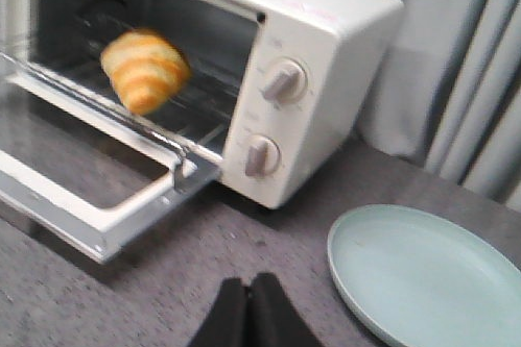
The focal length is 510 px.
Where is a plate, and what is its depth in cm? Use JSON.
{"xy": [428, 286], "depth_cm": 47.7}
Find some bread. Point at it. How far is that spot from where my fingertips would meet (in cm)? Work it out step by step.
Where the fingertips would meet: pixel (255, 314), depth ≈ 11.7 cm
Bread: pixel (147, 71), depth ≈ 47.0 cm
Forward = object depth - fingertip depth = 47.0 - 11.7 = 35.3 cm
Right of the fingertips ≈ -9.7 cm
Down from the fingertips ≈ -12.8 cm
Straight-line distance = √(forward² + right² + down²) = √(35.3² + (-9.7)² + (-12.8)²) = 38.8 cm
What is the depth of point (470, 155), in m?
0.65
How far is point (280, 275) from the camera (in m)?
0.45
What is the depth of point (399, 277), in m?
0.48
